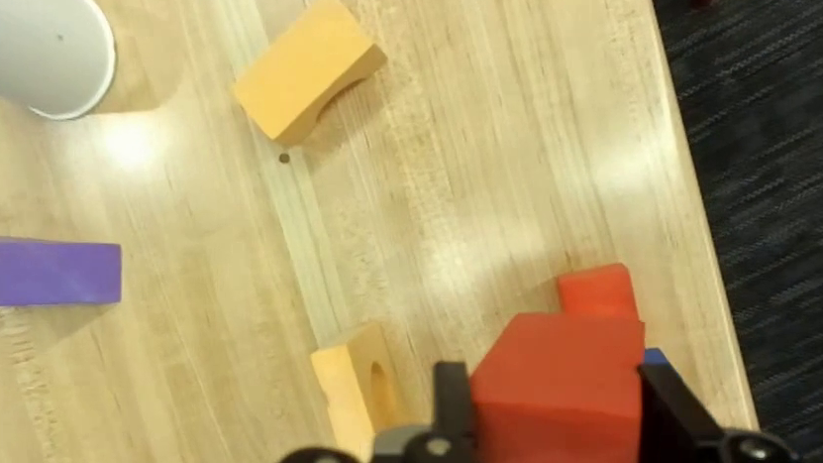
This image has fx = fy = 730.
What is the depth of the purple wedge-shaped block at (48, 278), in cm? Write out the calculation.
Actual size ≈ 3.7 cm
Edges: (48, 241), (48, 303)
Size in the image = 303 − 241 = 62 px
Depth = focal length × actual size ÷ size in the image = 730 × 3.7 ÷ 62 = 43.6 cm
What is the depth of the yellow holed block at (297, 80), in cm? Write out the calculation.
Actual size ≈ 7.5 cm
Edges: (255, 121), (357, 24)
Size in the image = √((357 − 255)² + (121 − 24)²) = 141 px
Depth = focal length × actual size ÷ size in the image = 730 × 7.5 ÷ 141 = 38.8 cm
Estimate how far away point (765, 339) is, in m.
1.361
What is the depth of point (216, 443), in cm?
47.2
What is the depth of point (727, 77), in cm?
129.2
